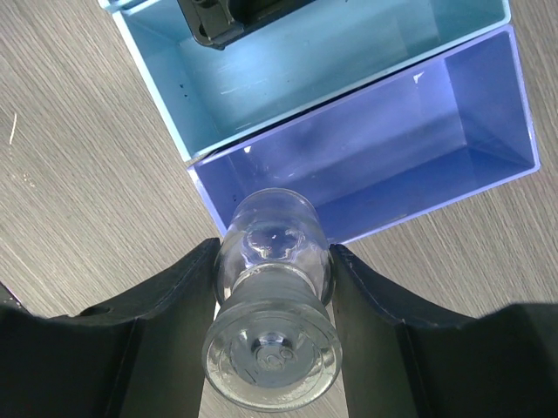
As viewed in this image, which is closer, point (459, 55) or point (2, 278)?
point (459, 55)

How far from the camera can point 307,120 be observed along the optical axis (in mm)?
239

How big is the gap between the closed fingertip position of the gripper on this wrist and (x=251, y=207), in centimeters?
2.1

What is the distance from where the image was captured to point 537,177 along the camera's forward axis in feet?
0.81

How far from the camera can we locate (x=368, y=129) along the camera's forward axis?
0.24 m

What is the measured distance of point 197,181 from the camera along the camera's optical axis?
0.18 metres

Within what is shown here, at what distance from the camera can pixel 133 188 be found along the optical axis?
25.8cm

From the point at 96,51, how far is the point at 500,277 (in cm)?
34.4

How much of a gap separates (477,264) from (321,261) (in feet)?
0.66

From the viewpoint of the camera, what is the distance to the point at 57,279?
0.28 meters

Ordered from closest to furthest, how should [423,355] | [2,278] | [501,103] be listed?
[423,355], [501,103], [2,278]

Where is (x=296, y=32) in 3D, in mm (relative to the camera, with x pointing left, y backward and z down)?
(-11, -221, -115)

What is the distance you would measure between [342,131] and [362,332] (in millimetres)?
181

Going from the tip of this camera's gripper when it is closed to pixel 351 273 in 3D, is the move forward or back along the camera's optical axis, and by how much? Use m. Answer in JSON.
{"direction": "back", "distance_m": 0.047}

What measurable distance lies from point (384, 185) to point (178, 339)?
0.20 metres

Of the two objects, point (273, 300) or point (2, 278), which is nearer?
point (273, 300)

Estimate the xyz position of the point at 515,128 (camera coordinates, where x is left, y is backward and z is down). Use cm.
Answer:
(-12.6, -18.1, -4.3)

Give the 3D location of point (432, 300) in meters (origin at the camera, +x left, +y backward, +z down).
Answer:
(-0.125, -0.279, 0.076)

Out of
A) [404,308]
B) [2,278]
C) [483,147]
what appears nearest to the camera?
[404,308]

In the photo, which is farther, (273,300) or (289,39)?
(289,39)

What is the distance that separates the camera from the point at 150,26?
17.7cm

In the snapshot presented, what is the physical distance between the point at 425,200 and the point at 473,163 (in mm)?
44

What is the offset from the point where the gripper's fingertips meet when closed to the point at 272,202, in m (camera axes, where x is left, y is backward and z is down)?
(0.001, -0.004, -0.021)

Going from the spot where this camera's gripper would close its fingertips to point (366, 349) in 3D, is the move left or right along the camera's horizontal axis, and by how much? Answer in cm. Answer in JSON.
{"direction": "right", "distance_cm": 2.3}

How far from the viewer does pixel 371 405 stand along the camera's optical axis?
7.8cm

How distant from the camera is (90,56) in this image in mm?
230

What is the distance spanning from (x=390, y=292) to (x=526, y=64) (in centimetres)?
22.3
